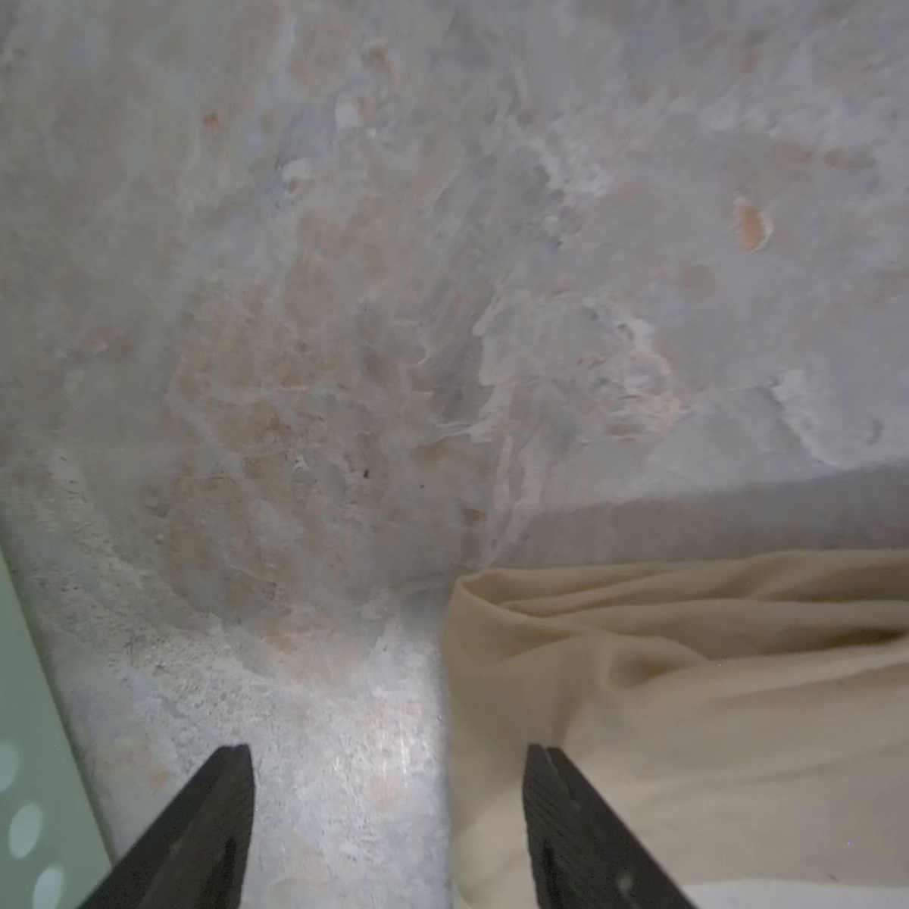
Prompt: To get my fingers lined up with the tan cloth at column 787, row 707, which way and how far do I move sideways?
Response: right by 83 mm

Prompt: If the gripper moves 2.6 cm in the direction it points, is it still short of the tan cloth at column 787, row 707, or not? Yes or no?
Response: no

